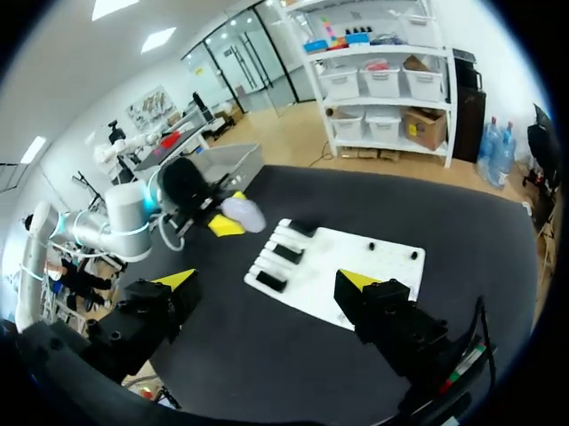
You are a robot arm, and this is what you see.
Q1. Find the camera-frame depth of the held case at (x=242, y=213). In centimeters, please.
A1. 21.5 cm

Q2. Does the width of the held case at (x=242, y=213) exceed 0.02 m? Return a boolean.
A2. True

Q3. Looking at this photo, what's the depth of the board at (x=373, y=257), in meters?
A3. 0.272 m

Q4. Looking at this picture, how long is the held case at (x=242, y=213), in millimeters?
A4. 58 mm

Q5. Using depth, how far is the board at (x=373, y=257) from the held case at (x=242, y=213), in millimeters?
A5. 223 mm

